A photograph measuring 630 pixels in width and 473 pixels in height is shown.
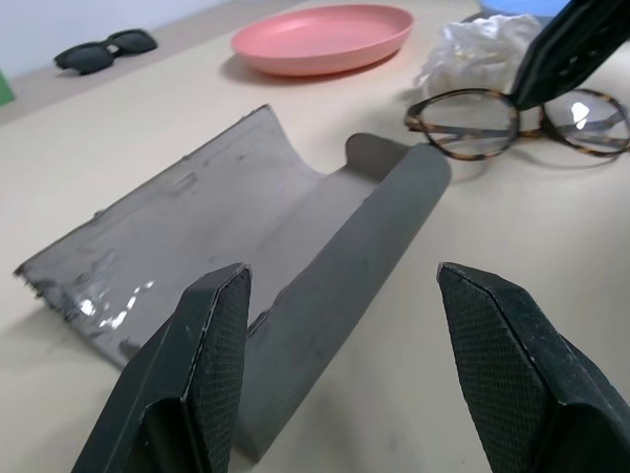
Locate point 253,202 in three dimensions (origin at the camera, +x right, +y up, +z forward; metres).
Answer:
(-0.034, 0.018, 0.227)

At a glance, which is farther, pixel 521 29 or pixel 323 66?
pixel 323 66

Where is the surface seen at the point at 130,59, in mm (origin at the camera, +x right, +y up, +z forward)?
(-247, 238, 548)

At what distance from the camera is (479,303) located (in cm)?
8.2

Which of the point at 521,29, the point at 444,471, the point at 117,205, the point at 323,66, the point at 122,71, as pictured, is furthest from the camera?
the point at 122,71

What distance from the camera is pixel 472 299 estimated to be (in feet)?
0.281

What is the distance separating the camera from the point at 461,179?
22.2cm

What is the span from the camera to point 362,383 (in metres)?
0.138

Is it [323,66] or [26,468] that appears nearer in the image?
[26,468]

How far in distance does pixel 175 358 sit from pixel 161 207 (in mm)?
145

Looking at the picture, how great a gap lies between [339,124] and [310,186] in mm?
81

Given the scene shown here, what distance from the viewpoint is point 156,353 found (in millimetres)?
67

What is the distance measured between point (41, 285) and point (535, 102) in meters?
0.247

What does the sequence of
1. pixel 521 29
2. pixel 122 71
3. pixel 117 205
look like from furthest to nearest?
1. pixel 122 71
2. pixel 521 29
3. pixel 117 205

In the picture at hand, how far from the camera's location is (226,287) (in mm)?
88

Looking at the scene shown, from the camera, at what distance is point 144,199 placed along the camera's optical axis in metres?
0.190

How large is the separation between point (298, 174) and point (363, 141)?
1.87 inches

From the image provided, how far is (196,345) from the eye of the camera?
67 mm

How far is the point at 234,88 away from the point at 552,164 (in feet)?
0.929

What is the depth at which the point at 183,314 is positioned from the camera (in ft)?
0.243

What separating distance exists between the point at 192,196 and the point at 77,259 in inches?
2.44

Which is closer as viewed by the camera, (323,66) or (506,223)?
(506,223)

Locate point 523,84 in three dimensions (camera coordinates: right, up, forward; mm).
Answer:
(107, 78, 212)
